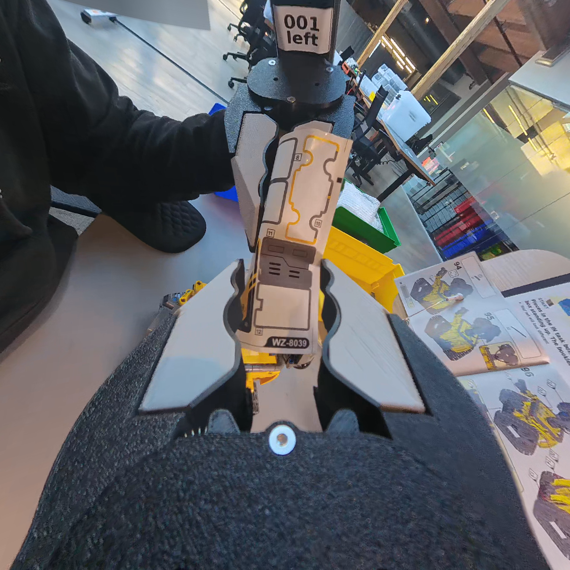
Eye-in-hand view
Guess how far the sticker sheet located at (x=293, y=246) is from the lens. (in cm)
Approx. 13.7 centimetres
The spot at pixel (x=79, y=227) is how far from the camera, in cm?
Approx. 38.7 centimetres
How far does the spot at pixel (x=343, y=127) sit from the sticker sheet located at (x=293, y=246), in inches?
Approx. 3.8 inches
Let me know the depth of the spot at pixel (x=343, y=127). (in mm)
Approx. 164 millimetres
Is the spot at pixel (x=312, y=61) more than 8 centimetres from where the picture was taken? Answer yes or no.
Yes
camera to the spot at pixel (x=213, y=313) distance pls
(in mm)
Approx. 92 millimetres
